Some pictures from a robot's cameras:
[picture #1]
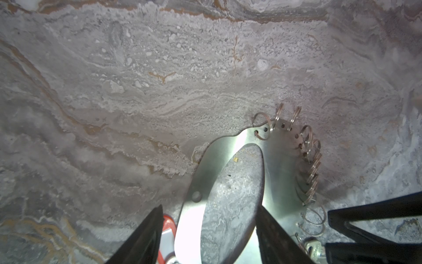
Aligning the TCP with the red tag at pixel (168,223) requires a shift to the left.
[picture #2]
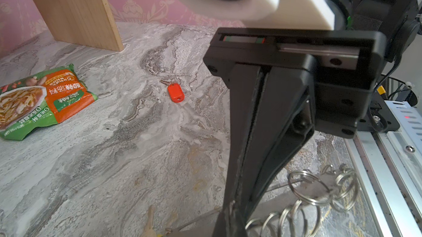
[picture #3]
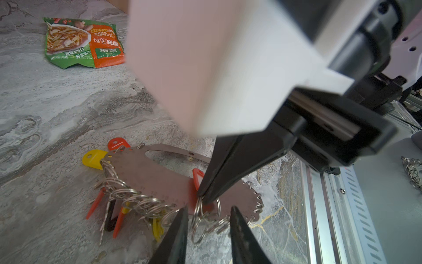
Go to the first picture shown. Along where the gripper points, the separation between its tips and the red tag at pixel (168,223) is 0.017 m.
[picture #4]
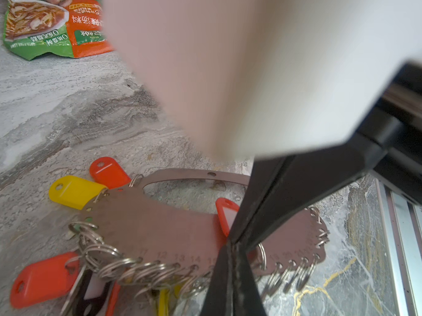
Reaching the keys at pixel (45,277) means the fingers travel 0.110 m left, 0.038 m down and 0.015 m forward.
